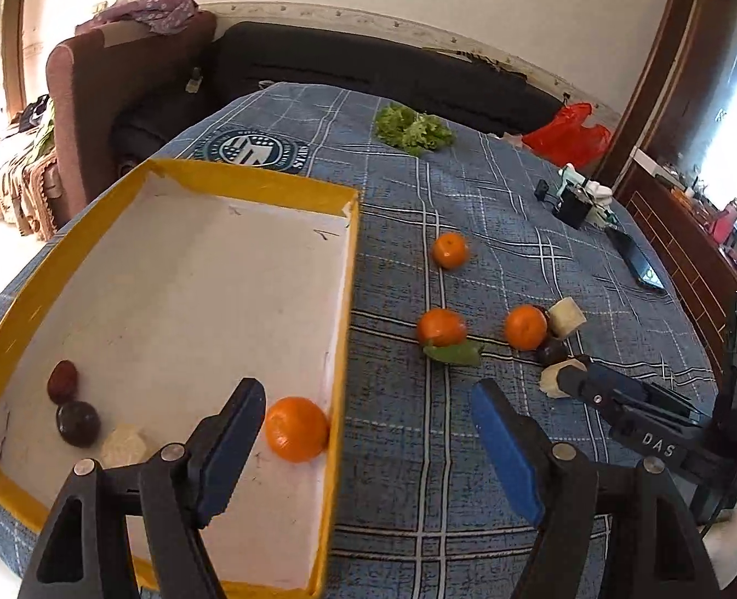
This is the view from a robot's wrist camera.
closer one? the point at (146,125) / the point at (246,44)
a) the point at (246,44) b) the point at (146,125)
b
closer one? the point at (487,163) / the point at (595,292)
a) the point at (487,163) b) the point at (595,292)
b
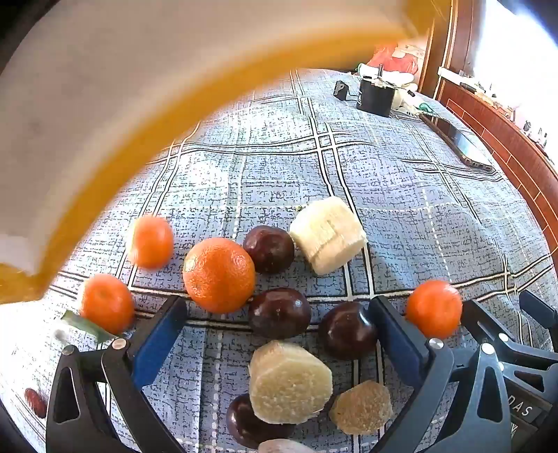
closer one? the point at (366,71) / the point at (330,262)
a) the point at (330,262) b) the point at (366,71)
a
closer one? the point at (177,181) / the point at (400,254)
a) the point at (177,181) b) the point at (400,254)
b
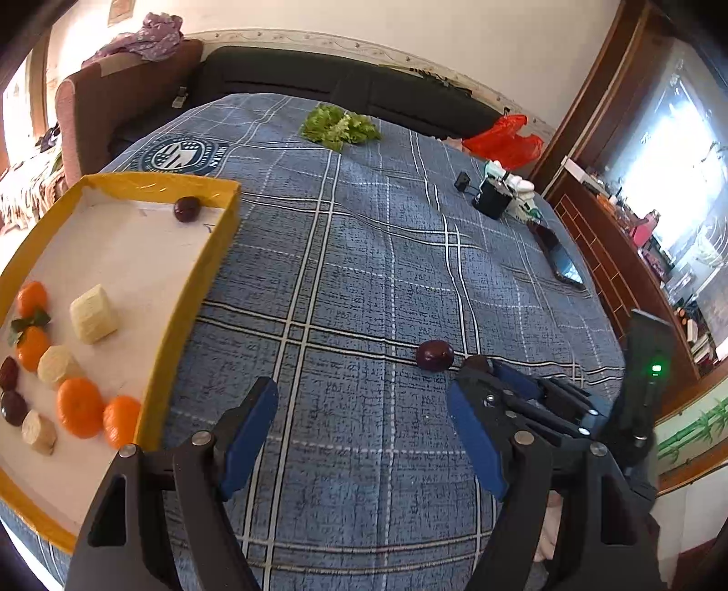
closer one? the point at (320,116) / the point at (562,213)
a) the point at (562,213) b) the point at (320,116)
b
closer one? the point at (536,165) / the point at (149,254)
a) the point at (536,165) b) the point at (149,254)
b
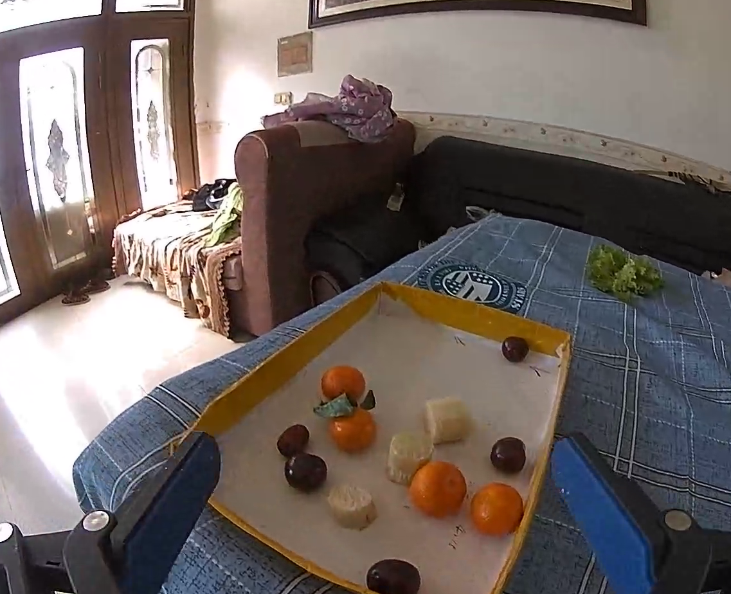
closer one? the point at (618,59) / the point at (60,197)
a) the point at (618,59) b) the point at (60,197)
a
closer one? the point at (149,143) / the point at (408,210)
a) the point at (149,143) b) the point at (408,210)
b
